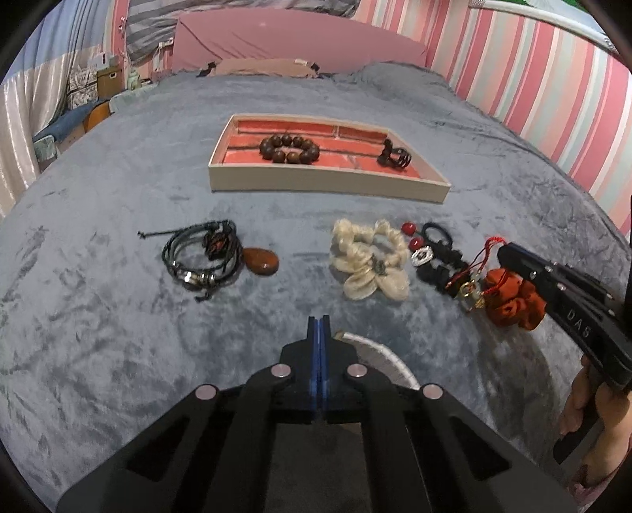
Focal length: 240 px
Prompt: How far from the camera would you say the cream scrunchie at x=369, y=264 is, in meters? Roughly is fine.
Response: 0.19 m

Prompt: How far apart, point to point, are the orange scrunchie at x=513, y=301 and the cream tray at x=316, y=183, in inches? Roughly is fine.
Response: 10 in

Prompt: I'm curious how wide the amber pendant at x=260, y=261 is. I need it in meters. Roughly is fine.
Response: 0.03 m

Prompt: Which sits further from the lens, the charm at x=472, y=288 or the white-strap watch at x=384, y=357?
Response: the charm

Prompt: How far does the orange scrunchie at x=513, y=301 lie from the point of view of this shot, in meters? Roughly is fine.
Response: 0.19 m

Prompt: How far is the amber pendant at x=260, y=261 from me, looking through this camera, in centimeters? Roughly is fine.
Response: 19 cm

